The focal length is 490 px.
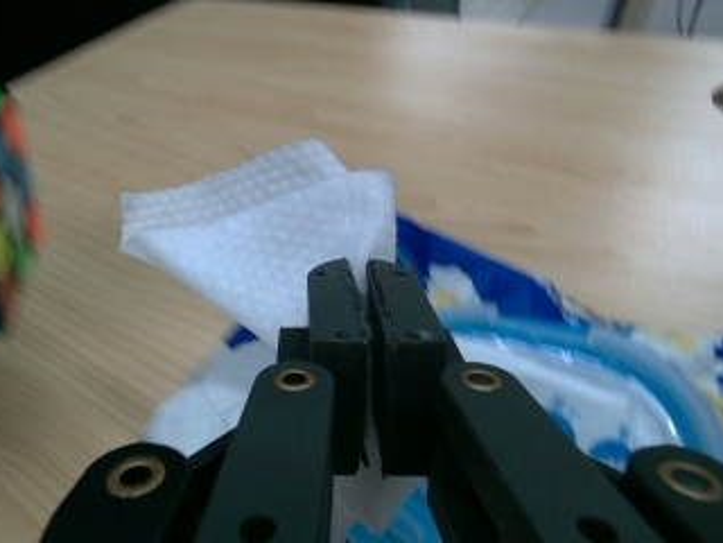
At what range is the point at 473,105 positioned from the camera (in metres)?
0.33

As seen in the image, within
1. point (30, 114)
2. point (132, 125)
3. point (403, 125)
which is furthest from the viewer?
point (30, 114)

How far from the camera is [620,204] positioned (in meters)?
0.25

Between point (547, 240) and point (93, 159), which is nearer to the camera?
point (547, 240)

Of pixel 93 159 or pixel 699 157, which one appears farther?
pixel 93 159

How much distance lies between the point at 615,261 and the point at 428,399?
18.4 centimetres

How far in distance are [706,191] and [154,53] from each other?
0.45 m

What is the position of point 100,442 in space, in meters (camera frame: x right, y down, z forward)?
(-0.099, 0.065, 0.177)

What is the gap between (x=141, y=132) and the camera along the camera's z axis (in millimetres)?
342

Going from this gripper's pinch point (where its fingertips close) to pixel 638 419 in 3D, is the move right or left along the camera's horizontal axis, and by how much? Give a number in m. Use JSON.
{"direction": "right", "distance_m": 0.088}

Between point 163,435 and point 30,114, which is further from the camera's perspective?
point 30,114

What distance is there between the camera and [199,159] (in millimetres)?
310

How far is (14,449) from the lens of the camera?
0.18 meters

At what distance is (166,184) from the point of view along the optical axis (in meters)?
0.29

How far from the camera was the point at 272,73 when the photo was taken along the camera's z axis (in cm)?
39.3

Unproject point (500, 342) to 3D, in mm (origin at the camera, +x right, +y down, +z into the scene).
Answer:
(49, 25, 179)

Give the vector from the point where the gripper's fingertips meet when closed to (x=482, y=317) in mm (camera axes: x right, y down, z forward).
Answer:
(45, 10, 69)

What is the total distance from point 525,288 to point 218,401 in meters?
0.12

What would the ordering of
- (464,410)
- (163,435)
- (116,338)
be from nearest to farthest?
1. (464,410)
2. (163,435)
3. (116,338)

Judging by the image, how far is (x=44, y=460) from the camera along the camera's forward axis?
0.17 metres

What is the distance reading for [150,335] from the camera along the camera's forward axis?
212 mm

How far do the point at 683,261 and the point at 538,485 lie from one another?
0.21 metres

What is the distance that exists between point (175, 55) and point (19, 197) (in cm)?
34.7

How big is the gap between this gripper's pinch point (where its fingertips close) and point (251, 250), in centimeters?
3.4

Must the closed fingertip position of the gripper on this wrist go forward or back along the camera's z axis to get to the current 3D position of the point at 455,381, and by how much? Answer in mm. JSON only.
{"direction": "back", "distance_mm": 44}

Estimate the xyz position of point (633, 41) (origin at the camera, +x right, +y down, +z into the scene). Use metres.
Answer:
(0.199, -0.169, 0.378)

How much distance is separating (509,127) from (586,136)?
43 millimetres
